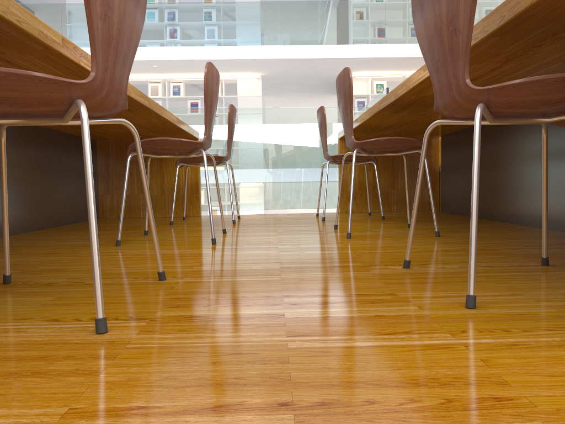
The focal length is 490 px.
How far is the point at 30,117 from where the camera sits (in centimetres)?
91

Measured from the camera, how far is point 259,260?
1.43 meters

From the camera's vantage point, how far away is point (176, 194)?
3.52m

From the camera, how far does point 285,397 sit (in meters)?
0.51

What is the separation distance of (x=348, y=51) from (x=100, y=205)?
19.4 feet

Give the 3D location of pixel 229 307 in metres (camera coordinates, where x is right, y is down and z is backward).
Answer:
(-0.09, 0.17, -0.88)

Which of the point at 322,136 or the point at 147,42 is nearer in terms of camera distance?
the point at 322,136

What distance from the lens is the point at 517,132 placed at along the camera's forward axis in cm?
245

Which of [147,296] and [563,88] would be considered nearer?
[563,88]

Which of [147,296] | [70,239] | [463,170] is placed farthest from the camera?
[463,170]

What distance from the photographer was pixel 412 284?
1055mm

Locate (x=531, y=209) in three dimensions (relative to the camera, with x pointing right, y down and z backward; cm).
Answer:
(119, -1, -233)

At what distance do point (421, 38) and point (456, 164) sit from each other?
2.29m

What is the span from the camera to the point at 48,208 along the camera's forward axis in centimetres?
272

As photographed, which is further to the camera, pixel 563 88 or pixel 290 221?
pixel 290 221

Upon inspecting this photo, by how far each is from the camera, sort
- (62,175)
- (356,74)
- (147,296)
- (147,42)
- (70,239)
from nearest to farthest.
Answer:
(147,296) < (70,239) < (62,175) < (147,42) < (356,74)

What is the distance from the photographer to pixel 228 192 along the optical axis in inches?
145

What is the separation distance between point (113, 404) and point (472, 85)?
814 mm

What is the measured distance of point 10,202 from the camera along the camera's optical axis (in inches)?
91.6

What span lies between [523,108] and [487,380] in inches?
24.1

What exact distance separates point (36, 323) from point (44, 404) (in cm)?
34

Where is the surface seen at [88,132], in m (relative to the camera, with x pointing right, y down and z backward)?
(-0.31, -0.13, -0.77)

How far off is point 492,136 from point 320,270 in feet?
6.30
